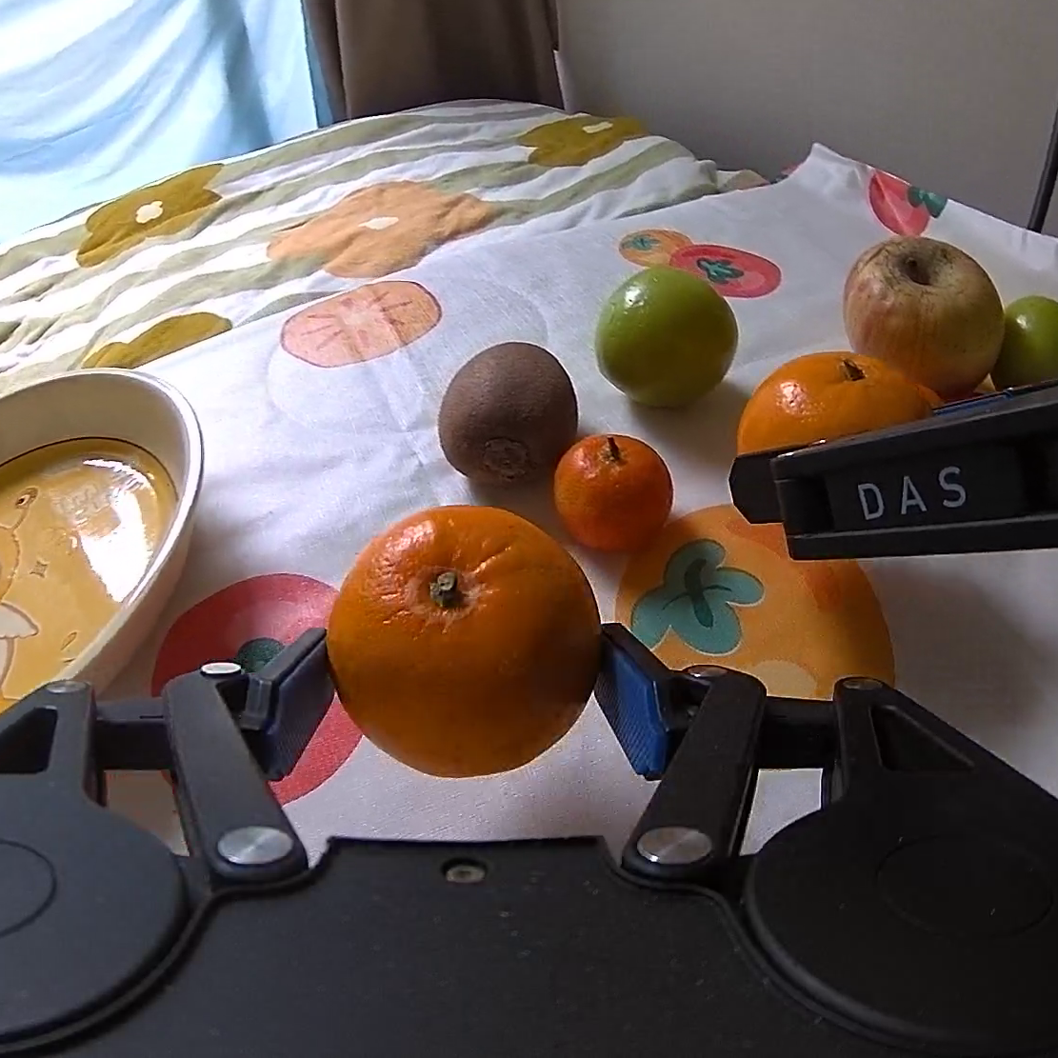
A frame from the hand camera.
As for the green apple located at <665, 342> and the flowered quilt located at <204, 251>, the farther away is the flowered quilt.
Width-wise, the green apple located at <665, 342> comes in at 5 centimetres.
